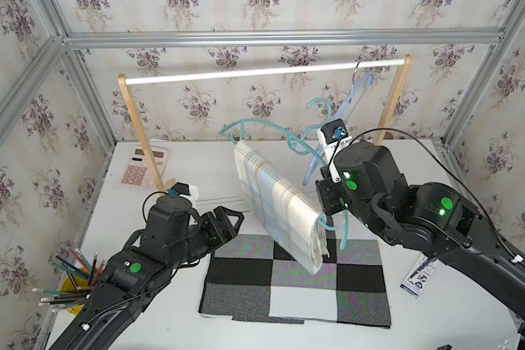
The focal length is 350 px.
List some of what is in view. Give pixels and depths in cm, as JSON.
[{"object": "pink calculator", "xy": [137, 173], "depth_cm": 111.7}, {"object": "yellow pencil cup", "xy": [72, 278], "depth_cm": 80.2}]
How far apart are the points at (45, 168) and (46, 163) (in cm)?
1.6
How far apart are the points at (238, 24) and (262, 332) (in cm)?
80.1
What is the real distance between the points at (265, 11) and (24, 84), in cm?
60.9
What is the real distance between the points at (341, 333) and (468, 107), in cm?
81.6
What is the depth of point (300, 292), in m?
0.885
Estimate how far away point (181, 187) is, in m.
0.693
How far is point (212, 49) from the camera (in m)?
1.029
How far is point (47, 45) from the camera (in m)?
0.912
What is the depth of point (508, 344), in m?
0.520
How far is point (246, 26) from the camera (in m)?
0.976
